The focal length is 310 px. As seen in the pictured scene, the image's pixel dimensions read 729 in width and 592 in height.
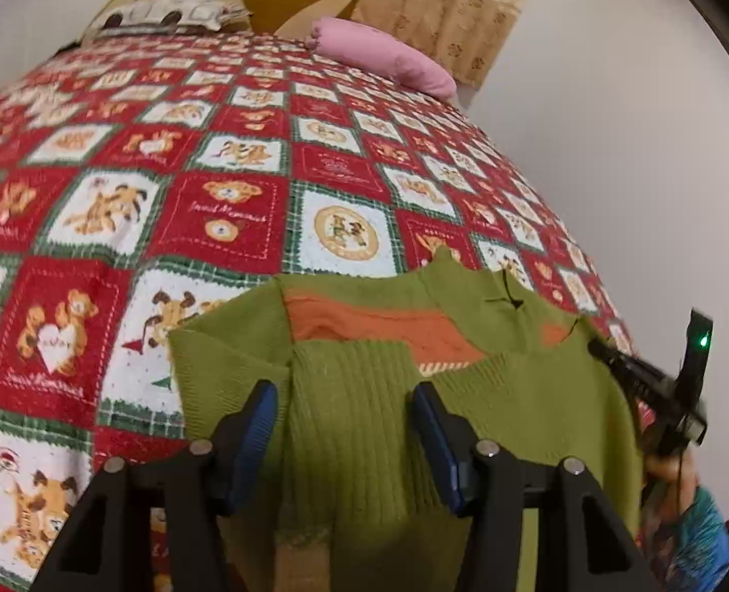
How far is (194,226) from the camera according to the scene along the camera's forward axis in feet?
0.56

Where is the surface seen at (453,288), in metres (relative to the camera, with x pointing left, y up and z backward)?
(-0.067, 0.006, -0.226)

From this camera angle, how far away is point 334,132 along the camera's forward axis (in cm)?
35.1

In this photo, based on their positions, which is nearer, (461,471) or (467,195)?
(461,471)

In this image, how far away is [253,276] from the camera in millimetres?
169

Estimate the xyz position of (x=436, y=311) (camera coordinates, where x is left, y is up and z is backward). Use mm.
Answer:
(-48, -10, -203)

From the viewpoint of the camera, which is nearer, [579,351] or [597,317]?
[579,351]

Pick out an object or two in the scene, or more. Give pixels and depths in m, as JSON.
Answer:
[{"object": "red quilt", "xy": [150, 193], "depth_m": 0.174}, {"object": "green sweater", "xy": [352, 370], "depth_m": 0.119}, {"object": "pink pillow", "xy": [387, 56], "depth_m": 0.791}]

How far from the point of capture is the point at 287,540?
0.245 ft

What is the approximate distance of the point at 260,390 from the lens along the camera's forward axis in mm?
95

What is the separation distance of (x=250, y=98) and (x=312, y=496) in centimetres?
45.0

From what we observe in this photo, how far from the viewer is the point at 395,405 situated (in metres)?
0.11

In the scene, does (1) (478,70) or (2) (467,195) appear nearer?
(2) (467,195)

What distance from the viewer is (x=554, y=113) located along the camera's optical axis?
137.1cm

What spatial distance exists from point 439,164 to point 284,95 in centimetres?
25.7

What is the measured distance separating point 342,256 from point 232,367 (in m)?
0.11

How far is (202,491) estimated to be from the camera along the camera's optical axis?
0.172ft

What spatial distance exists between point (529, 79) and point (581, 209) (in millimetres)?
865
